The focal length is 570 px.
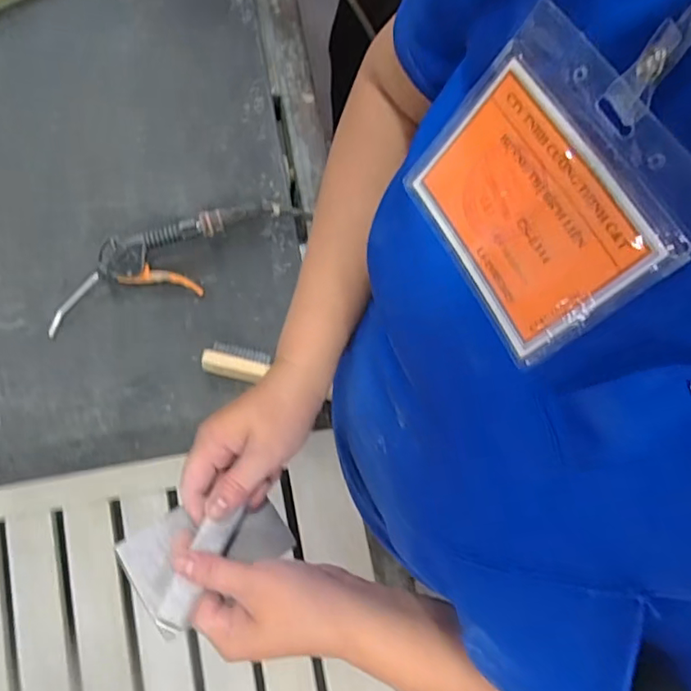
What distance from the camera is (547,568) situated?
21.8cm

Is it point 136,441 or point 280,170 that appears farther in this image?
point 280,170

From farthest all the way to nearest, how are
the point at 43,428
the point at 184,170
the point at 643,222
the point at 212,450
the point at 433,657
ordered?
the point at 184,170
the point at 43,428
the point at 212,450
the point at 433,657
the point at 643,222

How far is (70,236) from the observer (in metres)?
0.700

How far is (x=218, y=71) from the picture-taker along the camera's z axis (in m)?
0.758

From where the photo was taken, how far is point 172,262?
27.46 inches

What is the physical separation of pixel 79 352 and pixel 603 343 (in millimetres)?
617

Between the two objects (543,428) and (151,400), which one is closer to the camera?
(543,428)

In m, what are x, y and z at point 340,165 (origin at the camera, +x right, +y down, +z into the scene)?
(-0.005, -0.127, 0.409)

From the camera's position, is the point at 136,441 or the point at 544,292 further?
the point at 136,441

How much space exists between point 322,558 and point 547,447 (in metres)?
0.414

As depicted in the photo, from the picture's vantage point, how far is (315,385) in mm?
386

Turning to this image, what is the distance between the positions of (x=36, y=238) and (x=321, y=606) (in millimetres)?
592

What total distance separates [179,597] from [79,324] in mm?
438

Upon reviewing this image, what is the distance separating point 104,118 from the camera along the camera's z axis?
2.416 feet

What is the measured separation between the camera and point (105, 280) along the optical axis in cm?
66.9

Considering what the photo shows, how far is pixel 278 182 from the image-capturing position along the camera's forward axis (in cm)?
73.7

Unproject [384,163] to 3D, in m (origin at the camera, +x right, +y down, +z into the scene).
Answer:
(0.026, -0.125, 0.403)

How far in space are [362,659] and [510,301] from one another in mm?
233

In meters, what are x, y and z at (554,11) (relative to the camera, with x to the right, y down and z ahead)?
(0.069, -0.111, 0.203)

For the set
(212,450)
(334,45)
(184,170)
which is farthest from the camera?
(334,45)

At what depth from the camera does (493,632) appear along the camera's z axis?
0.779 feet

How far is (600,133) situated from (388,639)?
0.931ft
